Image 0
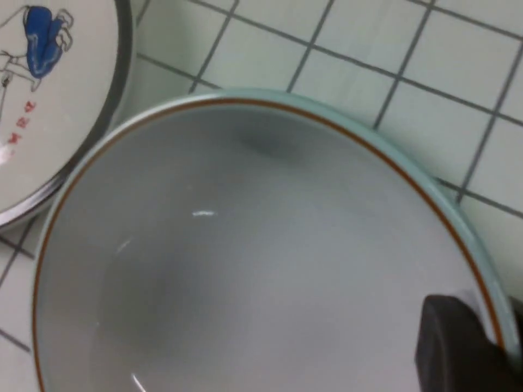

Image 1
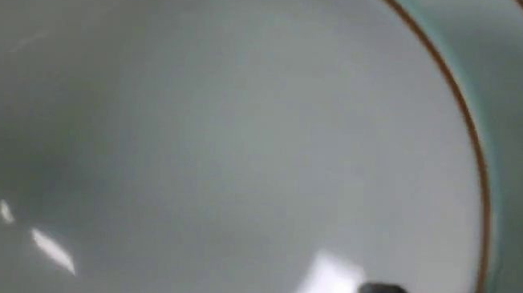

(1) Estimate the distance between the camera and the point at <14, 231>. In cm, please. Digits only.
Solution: 18.2
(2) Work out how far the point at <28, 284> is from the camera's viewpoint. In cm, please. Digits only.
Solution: 18.0
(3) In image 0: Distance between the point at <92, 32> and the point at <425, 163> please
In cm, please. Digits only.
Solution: 18.5
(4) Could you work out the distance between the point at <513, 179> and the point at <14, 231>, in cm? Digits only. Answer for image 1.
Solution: 12.0
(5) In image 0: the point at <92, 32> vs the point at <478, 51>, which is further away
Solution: point at <92, 32>
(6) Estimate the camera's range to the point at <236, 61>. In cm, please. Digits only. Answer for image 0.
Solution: 25.9
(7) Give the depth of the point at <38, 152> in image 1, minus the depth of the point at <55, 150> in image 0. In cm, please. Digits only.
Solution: -7.7
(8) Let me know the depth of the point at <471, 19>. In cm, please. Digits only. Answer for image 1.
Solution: 16.2
